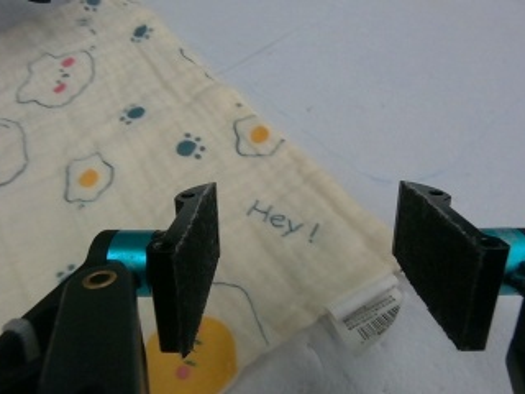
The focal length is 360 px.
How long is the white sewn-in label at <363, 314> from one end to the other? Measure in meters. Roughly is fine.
It comes to about 0.03 meters.
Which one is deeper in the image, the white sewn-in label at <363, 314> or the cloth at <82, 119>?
Farther: the cloth
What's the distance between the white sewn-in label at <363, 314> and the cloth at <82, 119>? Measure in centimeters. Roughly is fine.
That's roughly 19 centimeters.
